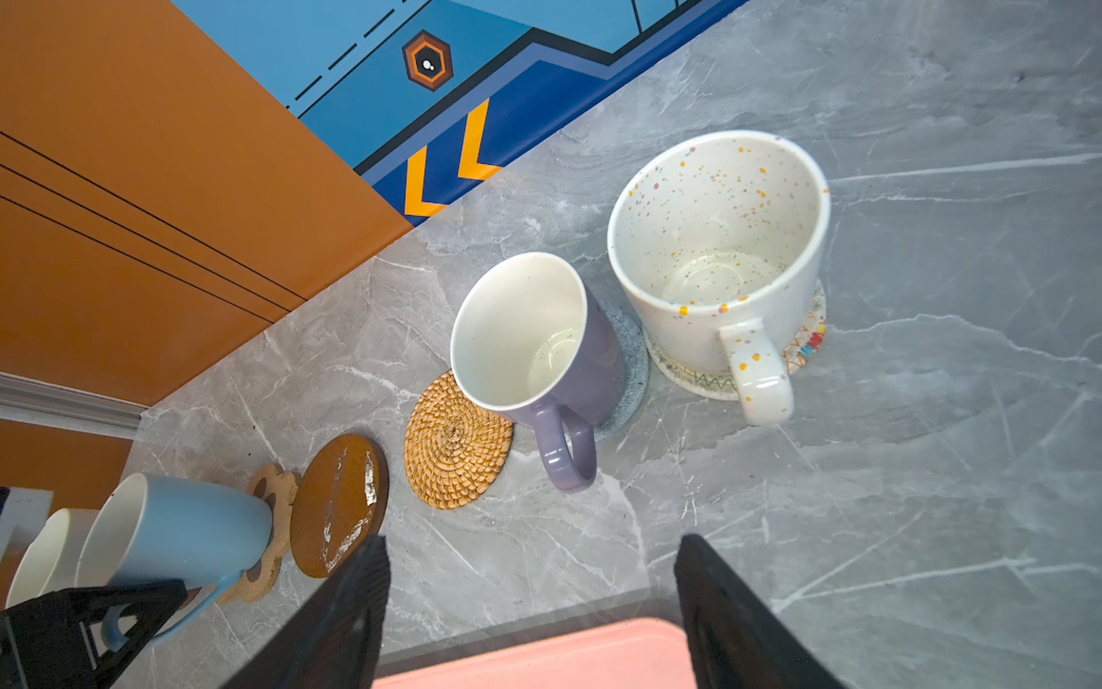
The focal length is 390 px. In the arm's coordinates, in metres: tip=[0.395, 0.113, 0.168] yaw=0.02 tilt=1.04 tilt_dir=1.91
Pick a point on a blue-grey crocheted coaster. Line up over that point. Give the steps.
Blue-grey crocheted coaster: at (632, 357)
Going straight down, the gripper lands at: (668, 553)
Offset right in the image ≈ -0.005 m
Offset up in the image ≈ 0.111 m
Image right, in the arm's axes = (cos(yaw), sin(yaw)) = (cos(0.02), sin(0.02)) = (1.000, 0.020)
Image up, in the arm's axes = (-sin(yaw), cos(yaw)) = (-0.020, 1.000)
Move = offset right · image right + offset up · image up = -0.005 · (1.000, 0.020) + 0.111 · (-0.020, 1.000) = (-0.007, 0.111) m
Goal = tip + move = (0.395, 0.113) + (-0.007, 0.111) = (0.388, 0.224) m
Distance to move = √((-0.007)² + 0.111²) = 0.111 m
Lined up to begin with (within 0.02 m)? 0.111 ≥ 0.02, so no
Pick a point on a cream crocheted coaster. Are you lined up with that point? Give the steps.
Cream crocheted coaster: at (805, 346)
Going straight down, the gripper lands at: (668, 553)
Offset right in the image ≈ 0.093 m
Offset up in the image ≈ 0.096 m
Image right, in the arm's axes = (cos(yaw), sin(yaw)) = (cos(0.02), sin(0.02)) = (1.000, 0.020)
Image up, in the arm's axes = (-sin(yaw), cos(yaw)) = (-0.020, 1.000)
Move = offset right · image right + offset up · image up = 0.093 · (1.000, 0.020) + 0.096 · (-0.020, 1.000) = (0.091, 0.098) m
Goal = tip + move = (0.395, 0.113) + (0.091, 0.098) = (0.486, 0.211) m
Distance to move = √(0.091² + 0.098²) = 0.134 m
Lined up (within 0.02 m)? 0.134 ≥ 0.02, so no
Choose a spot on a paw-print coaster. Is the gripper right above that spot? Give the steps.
Paw-print coaster: at (274, 483)
Going straight down, the gripper lands at: (668, 553)
Offset right in the image ≈ -0.378 m
Offset up in the image ≈ 0.064 m
Image right, in the arm's axes = (cos(yaw), sin(yaw)) = (cos(0.02), sin(0.02)) = (1.000, 0.020)
Image up, in the arm's axes = (-sin(yaw), cos(yaw)) = (-0.020, 1.000)
Move = offset right · image right + offset up · image up = -0.378 · (1.000, 0.020) + 0.064 · (-0.020, 1.000) = (-0.379, 0.056) m
Goal = tip + move = (0.395, 0.113) + (-0.379, 0.056) = (0.016, 0.169) m
Distance to move = √((-0.379)² + 0.056²) = 0.383 m
Lined up (within 0.02 m)? 0.383 ≥ 0.02, so no
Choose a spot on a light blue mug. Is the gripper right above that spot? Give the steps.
Light blue mug: at (178, 537)
Going straight down, the gripper lands at: (668, 553)
Offset right in the image ≈ -0.352 m
Offset up in the image ≈ 0.014 m
Image right, in the arm's axes = (cos(yaw), sin(yaw)) = (cos(0.02), sin(0.02)) = (1.000, 0.020)
Image up, in the arm's axes = (-sin(yaw), cos(yaw)) = (-0.020, 1.000)
Move = offset right · image right + offset up · image up = -0.352 · (1.000, 0.020) + 0.014 · (-0.020, 1.000) = (-0.352, 0.007) m
Goal = tip + move = (0.395, 0.113) + (-0.352, 0.007) = (0.043, 0.120) m
Distance to move = √((-0.352)² + 0.007²) = 0.352 m
Lined up (within 0.02 m)? 0.352 ≥ 0.02, so no
